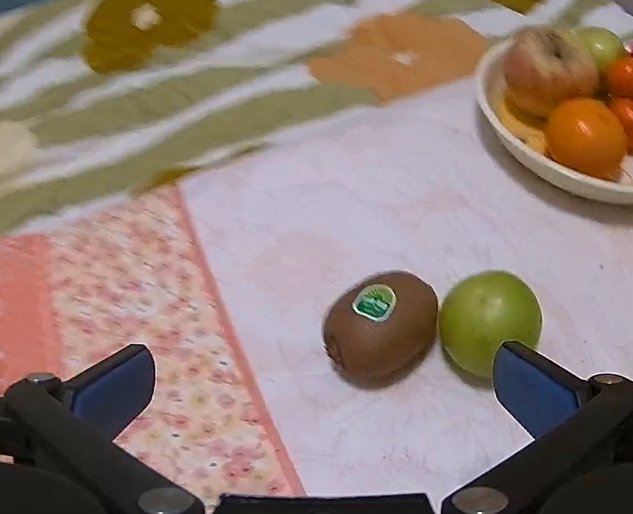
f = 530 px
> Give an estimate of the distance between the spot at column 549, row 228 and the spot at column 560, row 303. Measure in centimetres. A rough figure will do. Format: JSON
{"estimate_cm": 6}
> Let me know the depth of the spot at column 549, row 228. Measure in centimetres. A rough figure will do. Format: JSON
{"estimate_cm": 32}
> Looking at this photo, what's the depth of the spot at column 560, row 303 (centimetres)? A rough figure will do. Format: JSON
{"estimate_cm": 29}
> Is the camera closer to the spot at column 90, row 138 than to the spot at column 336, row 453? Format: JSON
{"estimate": false}
